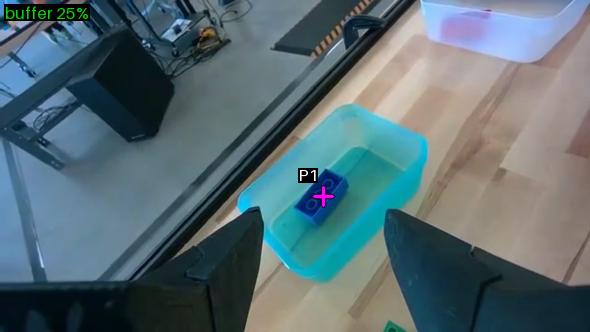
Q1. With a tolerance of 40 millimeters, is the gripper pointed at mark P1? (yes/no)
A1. No.

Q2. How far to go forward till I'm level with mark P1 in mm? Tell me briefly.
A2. Mark P1 is 220 millimeters ahead.

